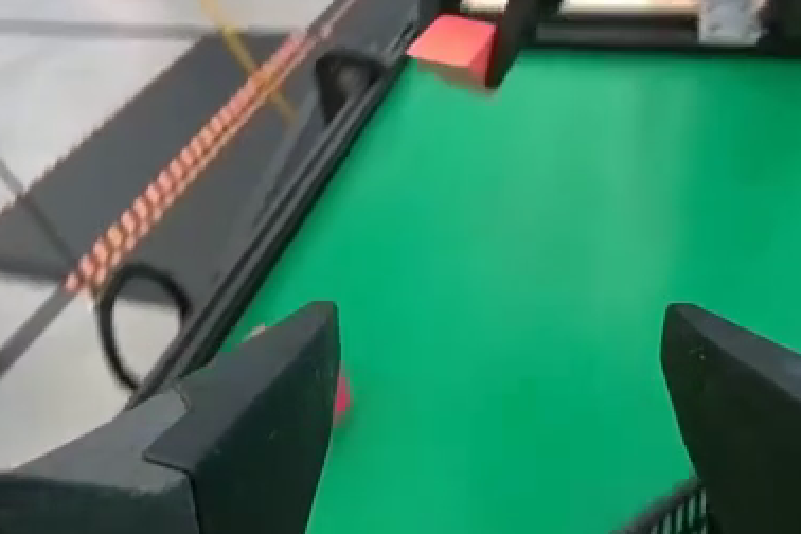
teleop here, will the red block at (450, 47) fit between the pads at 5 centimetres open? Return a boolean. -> true
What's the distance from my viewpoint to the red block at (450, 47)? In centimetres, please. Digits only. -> 33.1
